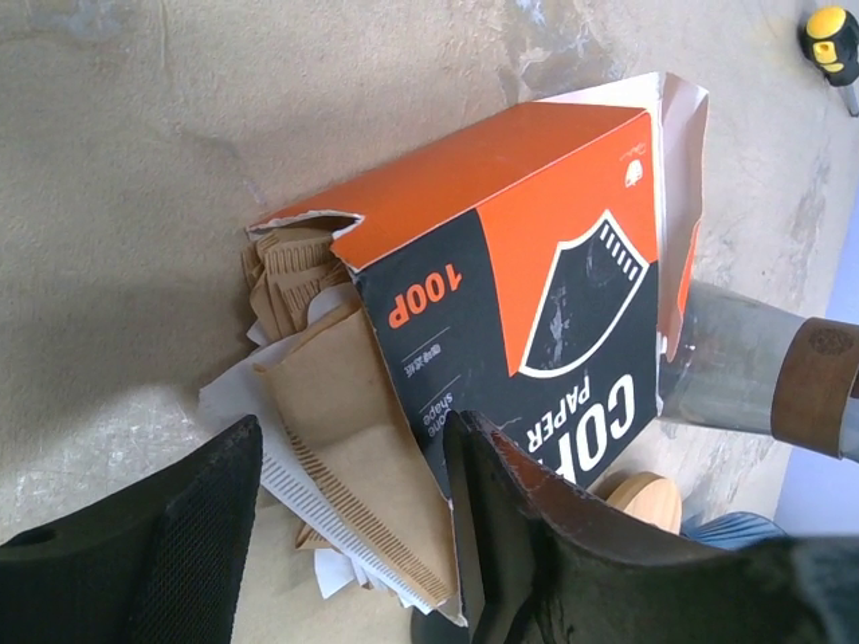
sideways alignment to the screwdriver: Right 30 cm
